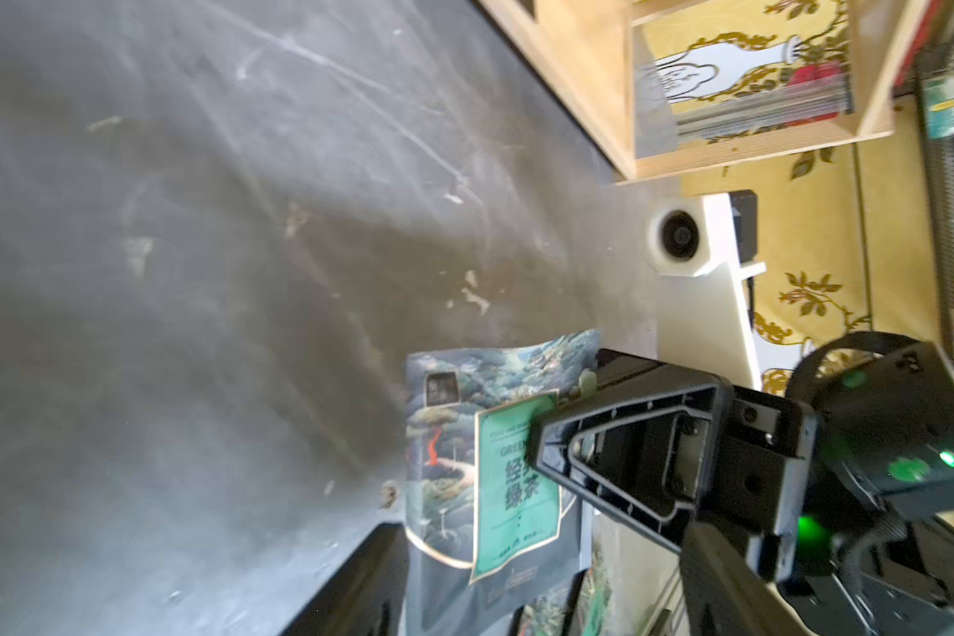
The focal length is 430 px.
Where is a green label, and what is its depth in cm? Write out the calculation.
Pixel: (518, 496)
Opposite edges: (515, 556), (520, 401)
Span in pixels = √((520 - 515)² + (556 - 401)²) = 155 px
Physical span ≈ 4.9 cm
Distance = focal length · physical span / span in pixels = 430 · 4.9 / 155 = 13.6 cm
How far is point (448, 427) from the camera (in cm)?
12.0
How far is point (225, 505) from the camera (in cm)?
12.2
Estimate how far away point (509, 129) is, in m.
0.268
